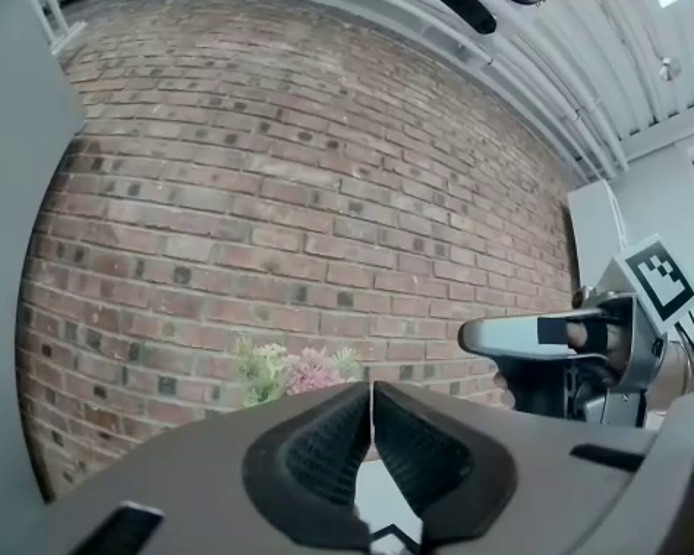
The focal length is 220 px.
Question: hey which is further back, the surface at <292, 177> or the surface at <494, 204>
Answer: surface at <494, 204>

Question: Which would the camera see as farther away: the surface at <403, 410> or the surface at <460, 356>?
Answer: surface at <460, 356>

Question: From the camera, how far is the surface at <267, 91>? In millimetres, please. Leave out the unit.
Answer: 544

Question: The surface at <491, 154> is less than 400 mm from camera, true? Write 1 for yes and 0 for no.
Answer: 0

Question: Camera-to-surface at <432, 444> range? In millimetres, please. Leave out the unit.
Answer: 61

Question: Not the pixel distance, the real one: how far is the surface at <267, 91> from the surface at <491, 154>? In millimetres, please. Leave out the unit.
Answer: 965

